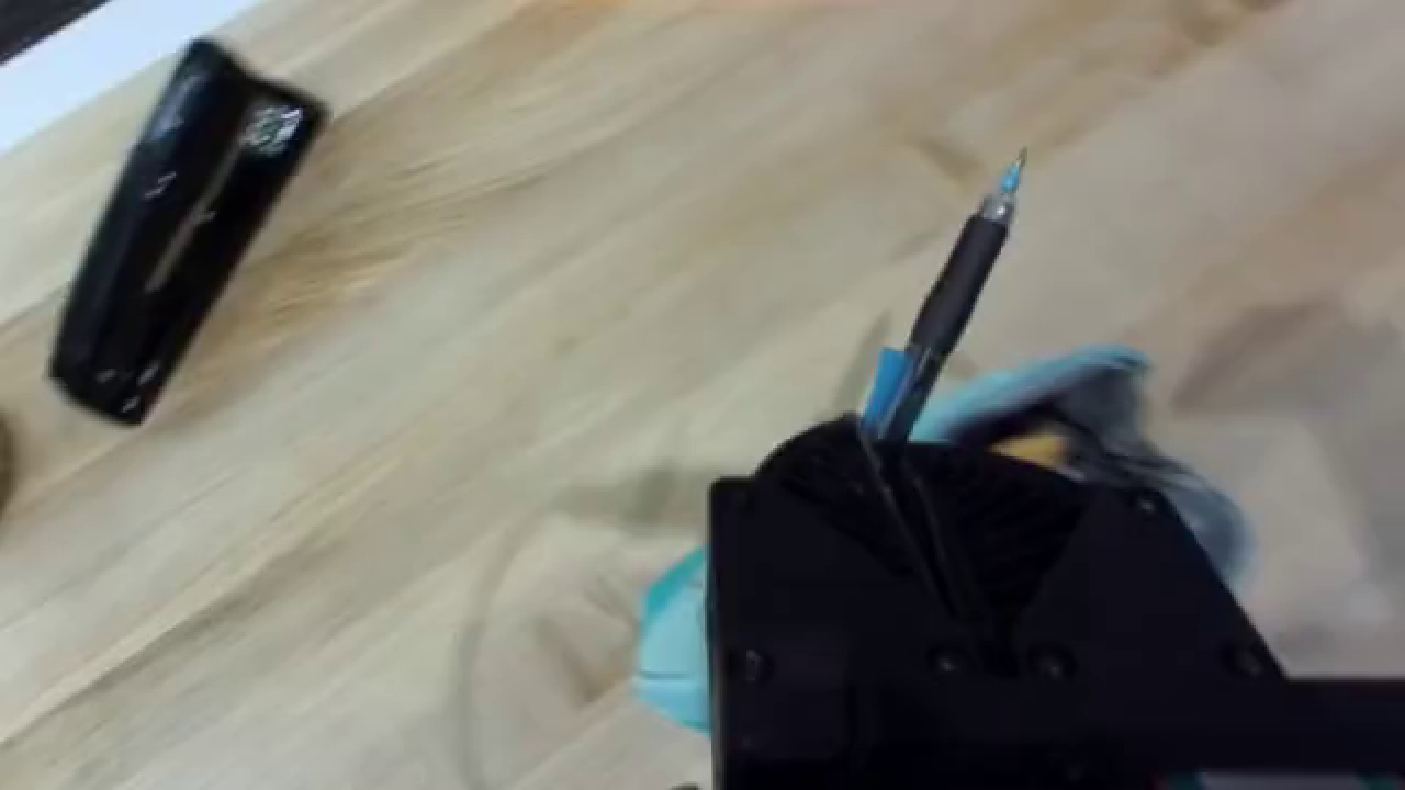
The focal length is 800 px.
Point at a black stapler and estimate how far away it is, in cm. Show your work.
Pixel: (231, 130)
Opposite edges: (79, 403), (259, 79)
Size in the image = sqrt((259 - 79)^2 + (403 - 79)^2) = 371 px
Physical size: about 17.0 cm
Distance from the camera = focal length * physical size / size in the image = 800 * 17.0 / 371 = 36.7 cm
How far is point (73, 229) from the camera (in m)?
0.418
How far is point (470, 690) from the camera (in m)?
0.356
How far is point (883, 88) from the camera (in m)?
0.415
